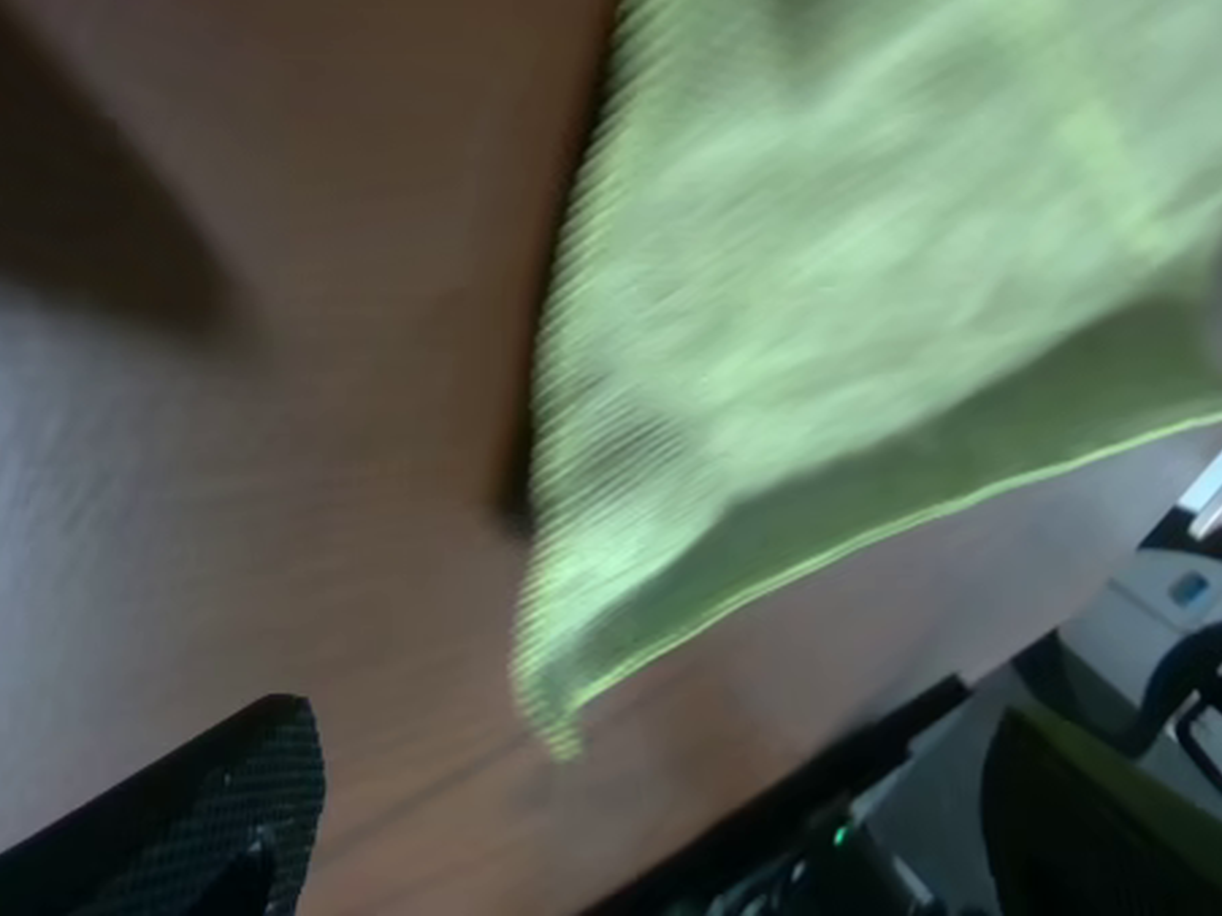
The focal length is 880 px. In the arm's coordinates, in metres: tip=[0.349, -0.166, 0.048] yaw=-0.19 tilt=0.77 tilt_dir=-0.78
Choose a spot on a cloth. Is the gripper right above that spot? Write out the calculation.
Cloth: pixel (941, 134)
Spot straight below the gripper: (369, 411)
Gap right in the image ≈ 0.115 m
Gap up in the image ≈ 0.007 m
Image right, in the arm's axes = (cos(yaw), sin(yaw)) = (cos(-0.19), sin(-0.19)) = (0.982, -0.189)
Image up, in the arm's axes = (-sin(yaw), cos(yaw)) = (0.189, 0.982)
Move = gap right * image right + gap up * image up = 0.115 * (0.982, -0.189) + 0.007 * (0.189, 0.982) = (0.114, -0.015) m
New position = tip + move = (0.349, -0.166) + (0.114, -0.015) = (0.463, -0.181) m
Distance to move = sqrt(0.114^2 + (-0.015)^2) = 0.115 m
Lined up (within 0.02 m)? 0.115 >= 0.02, so no
